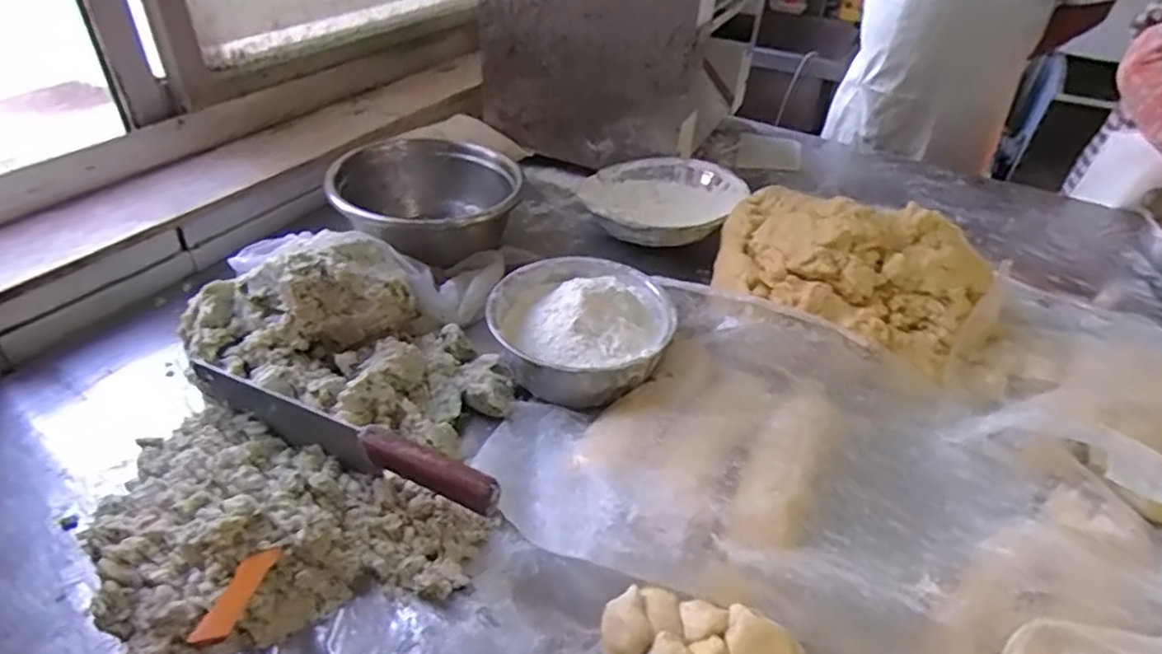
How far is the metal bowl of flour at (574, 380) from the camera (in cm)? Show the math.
Endpoints: (486, 323), (677, 323)
Actual span ≈ 20.4 cm
Apparent span = 677 − 486 = 191 px
Focal length ≈ 650 px
Distance = focal length × actual span ÷ apparent span = 650 × 20.4 ÷ 191 = 69.4 cm
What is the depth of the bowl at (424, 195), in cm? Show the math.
Endpoints: (323, 190), (522, 190)
Actual span ≈ 26.7 cm
Apparent span = 522 − 323 = 199 px
Distance = focal length × actual span ÷ apparent span = 650 × 26.7 ÷ 199 = 87.2 cm
